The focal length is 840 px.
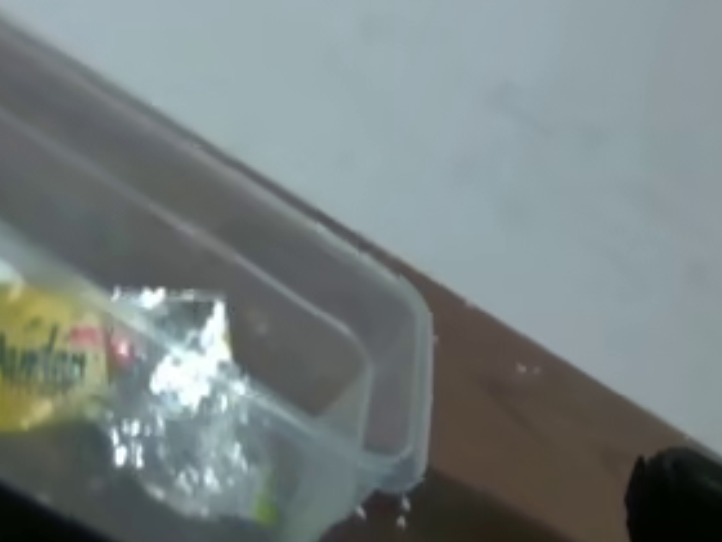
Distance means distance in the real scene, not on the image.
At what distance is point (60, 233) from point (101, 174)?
0.04 metres

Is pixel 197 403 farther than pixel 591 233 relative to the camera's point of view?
No

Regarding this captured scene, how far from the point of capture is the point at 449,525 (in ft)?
1.40

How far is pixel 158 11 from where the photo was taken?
58.5cm

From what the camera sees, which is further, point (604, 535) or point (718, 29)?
point (718, 29)

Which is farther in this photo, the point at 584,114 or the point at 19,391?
the point at 584,114

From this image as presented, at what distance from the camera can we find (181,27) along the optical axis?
0.59m

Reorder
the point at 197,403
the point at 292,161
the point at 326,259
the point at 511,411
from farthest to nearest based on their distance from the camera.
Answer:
the point at 292,161 > the point at 511,411 > the point at 326,259 > the point at 197,403

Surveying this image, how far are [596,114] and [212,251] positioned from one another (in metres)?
0.34

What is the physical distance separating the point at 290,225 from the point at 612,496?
30.7 centimetres

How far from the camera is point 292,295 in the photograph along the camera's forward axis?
37.1cm

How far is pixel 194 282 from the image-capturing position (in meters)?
0.38

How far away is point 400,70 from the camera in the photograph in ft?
1.96

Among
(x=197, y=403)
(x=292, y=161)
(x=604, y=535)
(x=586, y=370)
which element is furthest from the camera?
(x=586, y=370)

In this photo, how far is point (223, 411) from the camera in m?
0.26

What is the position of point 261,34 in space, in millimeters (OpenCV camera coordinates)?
(-72, -170, 590)

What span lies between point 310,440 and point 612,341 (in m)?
0.47

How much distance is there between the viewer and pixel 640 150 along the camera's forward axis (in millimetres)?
615

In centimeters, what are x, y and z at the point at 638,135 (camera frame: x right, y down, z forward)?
(19.0, -9.6, 61.0)

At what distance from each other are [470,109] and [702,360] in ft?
0.87

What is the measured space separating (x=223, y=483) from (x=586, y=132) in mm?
422

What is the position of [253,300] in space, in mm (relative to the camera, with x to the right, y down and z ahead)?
(-49, 13, 375)

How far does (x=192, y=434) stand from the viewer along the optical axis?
10.65 inches
